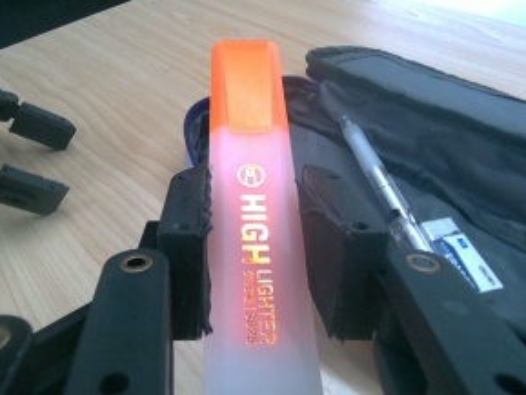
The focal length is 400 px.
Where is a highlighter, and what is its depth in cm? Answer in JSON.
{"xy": [261, 354], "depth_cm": 7.8}
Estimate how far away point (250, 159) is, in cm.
10.3
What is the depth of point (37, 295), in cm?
21.1
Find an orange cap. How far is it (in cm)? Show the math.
Pixel: (246, 108)
Edges: (212, 86), (281, 86)
Size in the image = 281 - 212 = 69 px
Physical size: about 2.1 cm
Distance from the camera = focal length * physical size / size in the image = 400 * 2.1 / 69 = 12.2 cm
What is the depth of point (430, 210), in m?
0.225
